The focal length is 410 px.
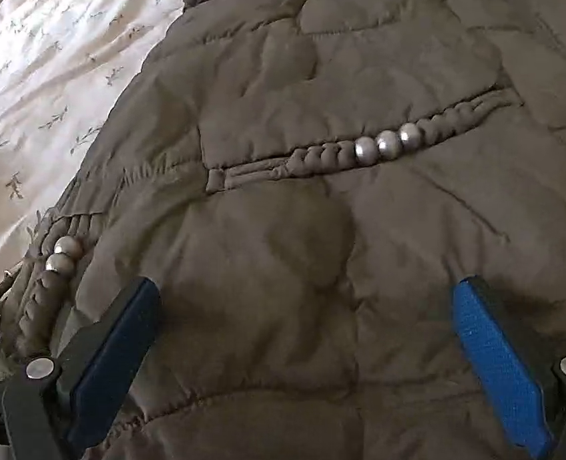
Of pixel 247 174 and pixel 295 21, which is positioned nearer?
pixel 247 174

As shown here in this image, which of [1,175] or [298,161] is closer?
[298,161]

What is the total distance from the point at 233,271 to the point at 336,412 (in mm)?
51

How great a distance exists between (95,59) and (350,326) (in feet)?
0.96

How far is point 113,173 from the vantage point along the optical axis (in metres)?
0.16

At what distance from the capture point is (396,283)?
0.12 m

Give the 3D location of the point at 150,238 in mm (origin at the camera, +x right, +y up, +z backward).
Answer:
(-44, -3, -133)

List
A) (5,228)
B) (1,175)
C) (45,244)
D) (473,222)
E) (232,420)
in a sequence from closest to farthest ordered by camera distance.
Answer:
1. (232,420)
2. (473,222)
3. (45,244)
4. (5,228)
5. (1,175)

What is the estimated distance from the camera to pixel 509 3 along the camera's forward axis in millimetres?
215

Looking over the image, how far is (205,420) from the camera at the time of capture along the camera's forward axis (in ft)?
0.31

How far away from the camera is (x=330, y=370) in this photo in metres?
0.11

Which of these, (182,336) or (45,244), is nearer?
(182,336)

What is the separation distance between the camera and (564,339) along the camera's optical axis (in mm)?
90

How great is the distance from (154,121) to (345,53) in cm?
9.9

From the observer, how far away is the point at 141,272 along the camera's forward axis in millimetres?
124

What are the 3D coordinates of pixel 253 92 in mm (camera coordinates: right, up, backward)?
(-14, 63, -181)

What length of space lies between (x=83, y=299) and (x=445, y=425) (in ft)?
0.37

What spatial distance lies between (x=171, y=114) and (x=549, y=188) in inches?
6.25

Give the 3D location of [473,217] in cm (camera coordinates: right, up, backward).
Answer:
(6.1, 0.3, -12.2)

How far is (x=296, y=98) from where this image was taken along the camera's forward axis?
0.570 feet

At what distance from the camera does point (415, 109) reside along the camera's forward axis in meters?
0.16

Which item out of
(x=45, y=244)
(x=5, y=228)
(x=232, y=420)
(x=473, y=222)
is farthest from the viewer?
(x=5, y=228)

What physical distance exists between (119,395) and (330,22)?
0.21 metres
